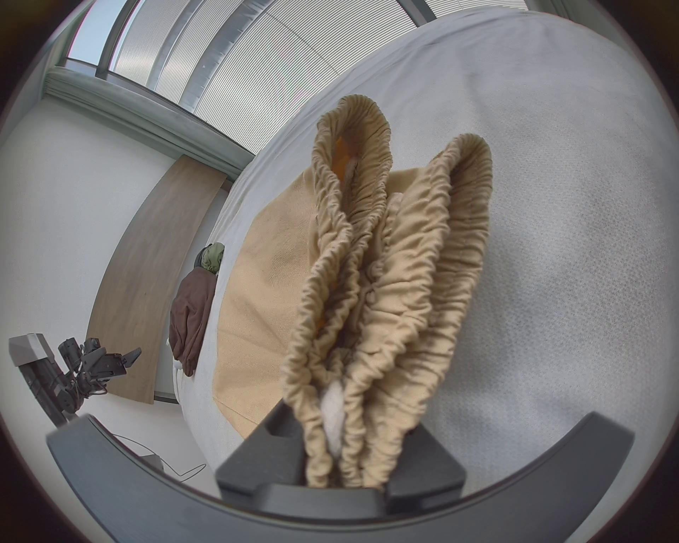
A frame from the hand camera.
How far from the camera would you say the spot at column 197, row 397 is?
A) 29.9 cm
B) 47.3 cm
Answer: A
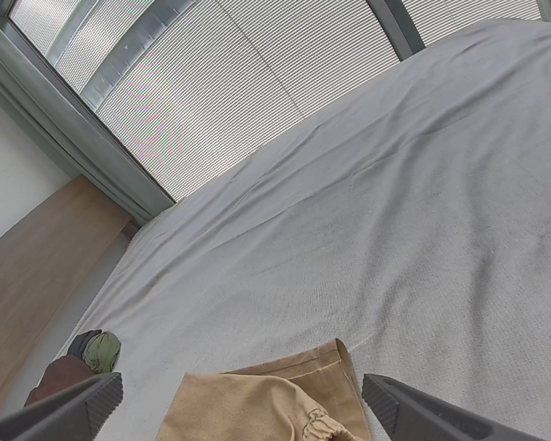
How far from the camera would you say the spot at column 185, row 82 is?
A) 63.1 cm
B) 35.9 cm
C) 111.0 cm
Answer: C
